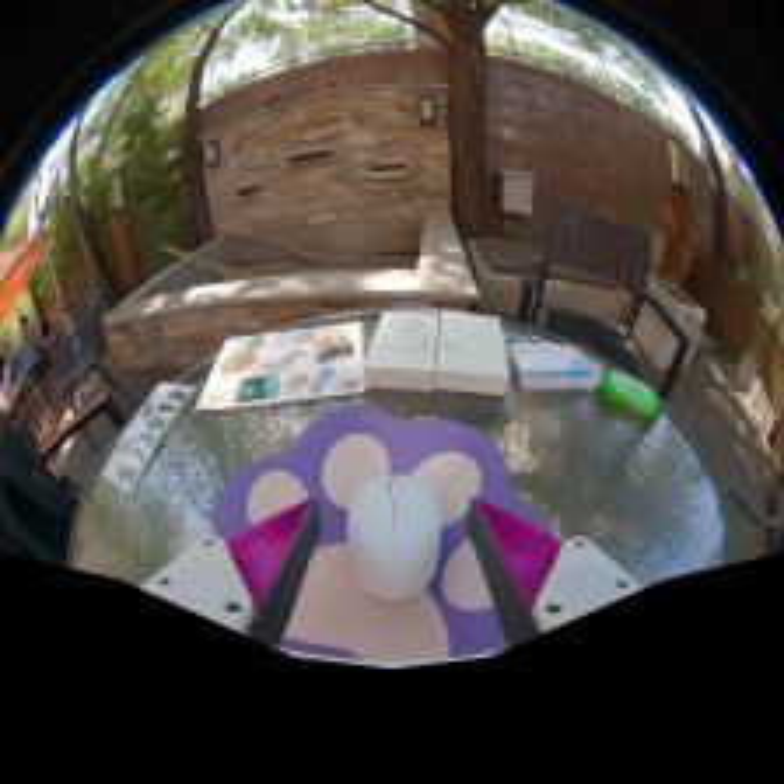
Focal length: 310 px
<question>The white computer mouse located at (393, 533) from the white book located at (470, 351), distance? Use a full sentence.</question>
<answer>Between the white computer mouse located at (393, 533) and the white book located at (470, 351), the distance is 224 mm.</answer>
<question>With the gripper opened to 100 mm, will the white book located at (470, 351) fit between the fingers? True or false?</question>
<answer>True</answer>
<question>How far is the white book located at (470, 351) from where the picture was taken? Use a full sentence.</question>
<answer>The scene depth at the white book located at (470, 351) is 330 mm.</answer>
